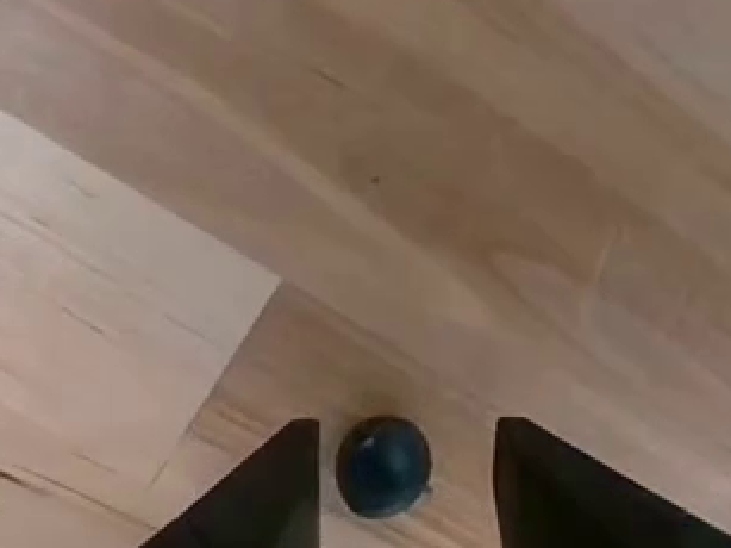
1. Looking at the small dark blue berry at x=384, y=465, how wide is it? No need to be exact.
Something like 15 millimetres.
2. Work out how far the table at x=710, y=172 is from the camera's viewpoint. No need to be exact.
About 107 millimetres from the camera.
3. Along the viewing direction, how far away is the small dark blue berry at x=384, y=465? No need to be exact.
That's 118 millimetres.
